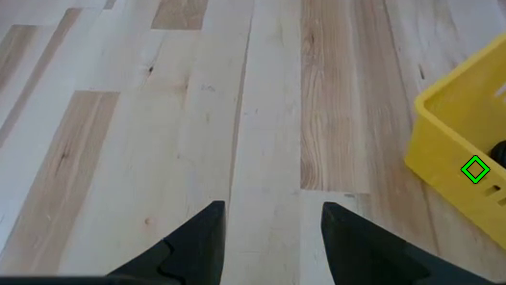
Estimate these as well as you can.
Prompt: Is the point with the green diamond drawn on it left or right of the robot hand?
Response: Right.

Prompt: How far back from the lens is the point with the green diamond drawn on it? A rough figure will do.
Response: Approximately 15 cm.

